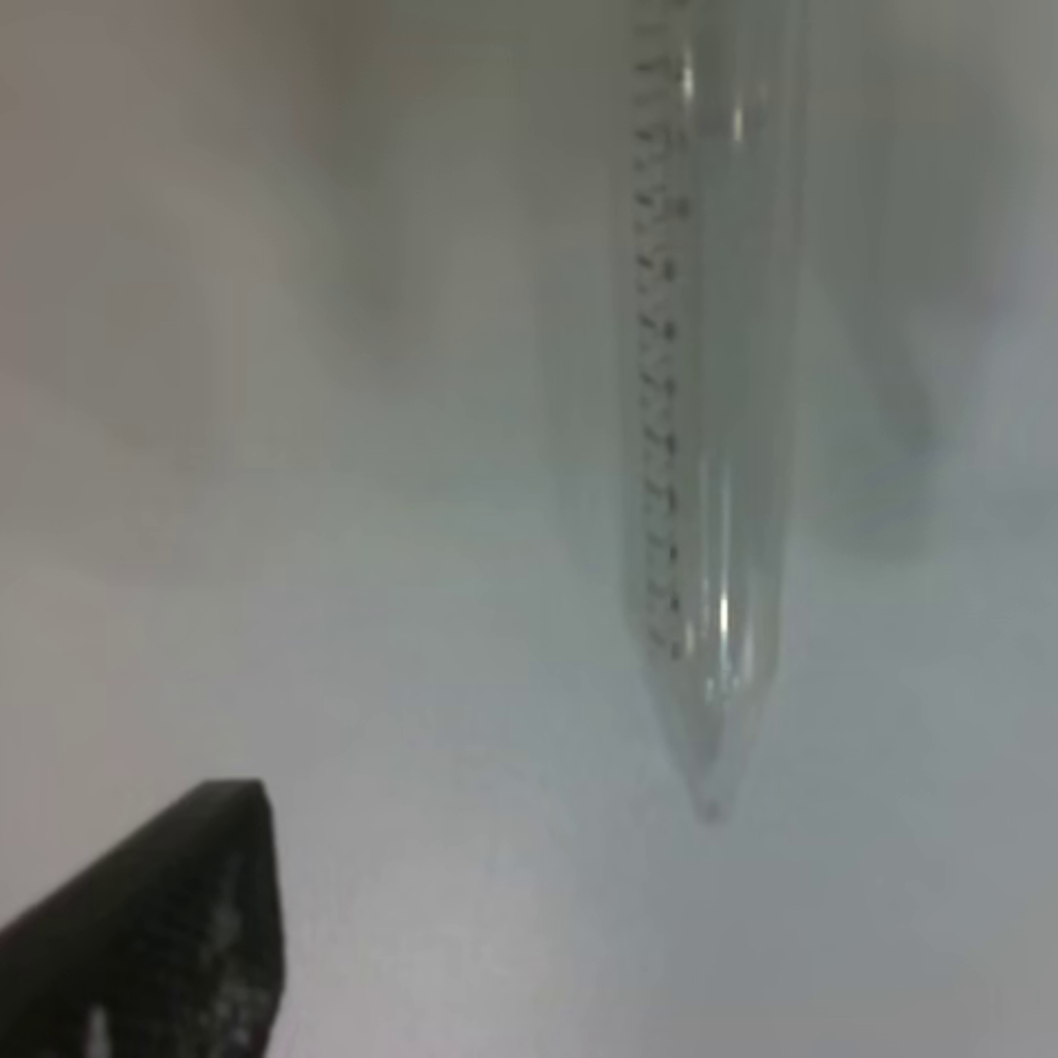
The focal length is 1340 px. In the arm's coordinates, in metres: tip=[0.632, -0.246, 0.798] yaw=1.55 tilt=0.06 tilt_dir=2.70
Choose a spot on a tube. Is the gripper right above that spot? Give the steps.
Tube: pixel (715, 439)
Where the gripper would land: (671, 638)
Offset right in the picture ≈ 0.004 m
Offset up in the picture ≈ 0.026 m
Picture right, in the arm's axes = (cos(yaw), sin(yaw)) = (cos(1.55), sin(1.55)) = (0.021, 1.000)
Picture up, in the arm's axes = (-sin(yaw), cos(yaw)) = (-1.000, 0.021)
Move = offset right × picture right + offset up × picture up = 0.004 × (0.021, 1.000) + 0.026 × (-1.000, 0.021) = (-0.026, 0.005) m
New position = tip + move = (0.632, -0.246) + (-0.026, 0.005) = (0.606, -0.241) m
Distance to move = √((-0.026)² + 0.005²) = 0.026 m
Lined up (within 0.02 m)? 0.026 ≥ 0.02, so no
